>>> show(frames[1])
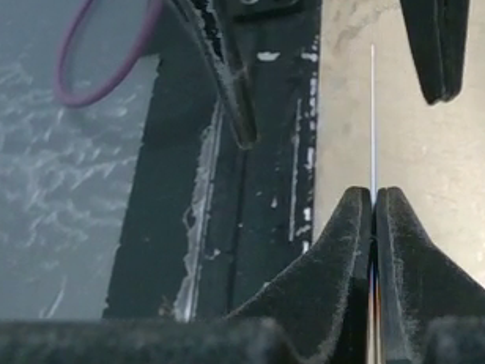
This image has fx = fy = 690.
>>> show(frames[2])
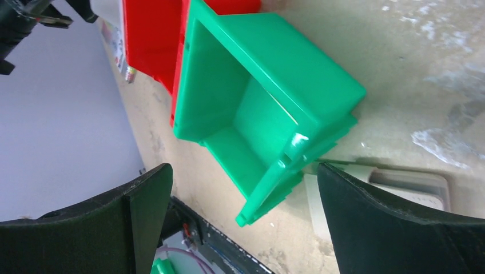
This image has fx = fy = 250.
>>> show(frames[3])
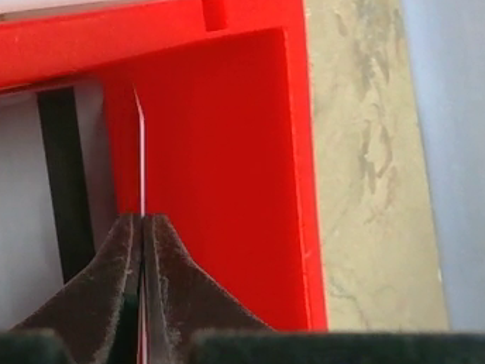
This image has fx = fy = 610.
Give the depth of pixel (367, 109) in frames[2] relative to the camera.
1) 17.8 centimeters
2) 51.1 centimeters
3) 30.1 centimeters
1
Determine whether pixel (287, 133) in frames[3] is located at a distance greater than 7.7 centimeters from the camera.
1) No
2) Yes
2
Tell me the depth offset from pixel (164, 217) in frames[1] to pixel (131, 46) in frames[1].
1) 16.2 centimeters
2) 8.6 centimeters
2
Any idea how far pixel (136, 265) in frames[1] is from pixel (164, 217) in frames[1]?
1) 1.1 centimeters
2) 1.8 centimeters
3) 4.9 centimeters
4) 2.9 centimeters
4
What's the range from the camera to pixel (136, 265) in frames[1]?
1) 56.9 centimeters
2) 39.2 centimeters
2
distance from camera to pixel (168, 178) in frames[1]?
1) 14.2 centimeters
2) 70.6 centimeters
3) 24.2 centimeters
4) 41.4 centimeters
4
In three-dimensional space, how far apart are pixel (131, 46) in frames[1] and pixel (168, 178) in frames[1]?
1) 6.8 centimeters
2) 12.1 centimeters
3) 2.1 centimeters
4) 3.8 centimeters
2
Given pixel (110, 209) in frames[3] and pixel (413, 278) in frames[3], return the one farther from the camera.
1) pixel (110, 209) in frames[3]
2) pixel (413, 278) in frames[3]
2
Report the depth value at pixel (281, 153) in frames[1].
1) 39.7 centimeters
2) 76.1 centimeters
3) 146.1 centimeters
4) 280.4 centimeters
1
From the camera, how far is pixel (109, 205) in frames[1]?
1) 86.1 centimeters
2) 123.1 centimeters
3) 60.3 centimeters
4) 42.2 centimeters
4
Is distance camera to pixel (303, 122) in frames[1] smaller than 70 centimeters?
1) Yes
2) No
1
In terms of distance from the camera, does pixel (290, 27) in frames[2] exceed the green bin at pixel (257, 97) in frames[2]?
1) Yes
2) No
2
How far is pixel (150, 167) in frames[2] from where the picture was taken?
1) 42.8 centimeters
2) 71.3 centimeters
2
